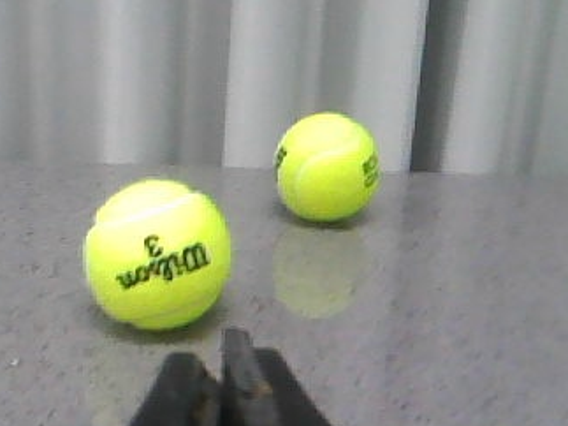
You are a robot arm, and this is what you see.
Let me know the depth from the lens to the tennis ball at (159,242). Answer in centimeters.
Its depth is about 37.0 cm.
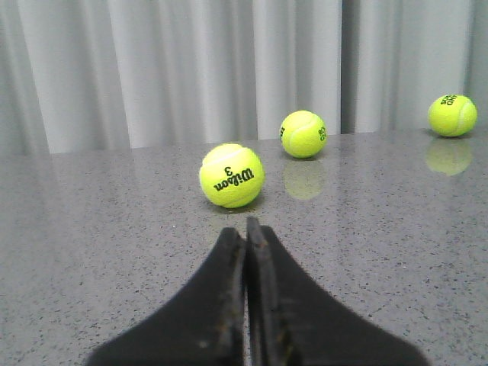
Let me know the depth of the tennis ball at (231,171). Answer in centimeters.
Its depth is about 36.5 cm.
